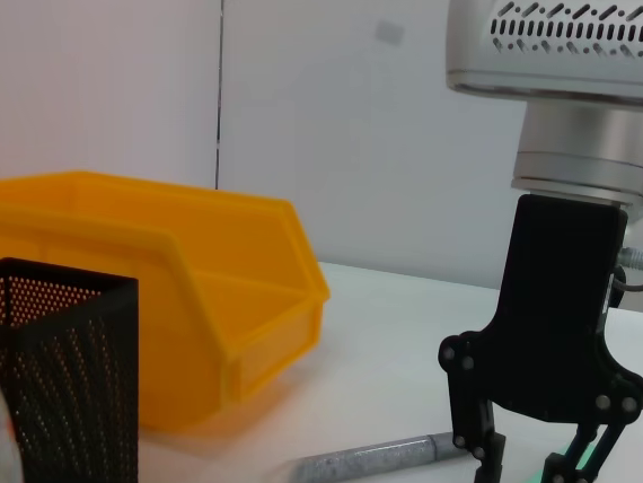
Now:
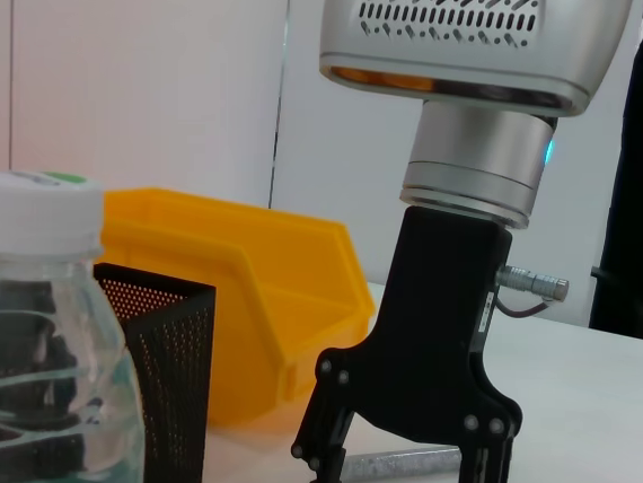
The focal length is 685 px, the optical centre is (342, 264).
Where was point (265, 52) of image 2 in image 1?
[199, 22]
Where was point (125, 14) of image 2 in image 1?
out of view
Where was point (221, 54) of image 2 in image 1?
[150, 25]
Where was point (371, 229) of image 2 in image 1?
[323, 208]
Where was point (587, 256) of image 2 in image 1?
hidden
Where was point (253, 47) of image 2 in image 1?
[185, 17]
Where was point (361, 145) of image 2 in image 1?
[308, 119]
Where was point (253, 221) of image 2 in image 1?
[189, 203]
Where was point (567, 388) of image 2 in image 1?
hidden
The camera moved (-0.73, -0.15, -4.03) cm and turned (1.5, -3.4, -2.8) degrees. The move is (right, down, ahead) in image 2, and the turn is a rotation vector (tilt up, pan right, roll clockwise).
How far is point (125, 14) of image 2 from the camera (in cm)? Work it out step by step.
Same point in image 1: out of view, so can't triangulate
Depth by eye ≈ 59.5 cm
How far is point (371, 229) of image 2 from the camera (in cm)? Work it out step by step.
Same point in image 1: (323, 208)
Lens distortion: small
Corrected for the turn = (323, 208) rotated by (-1.5, 3.4, 2.8) degrees = (366, 226)
Parallax in x = 366 - 371 = -5 px, too small to triangulate
Depth by eye ≈ 85.7 cm
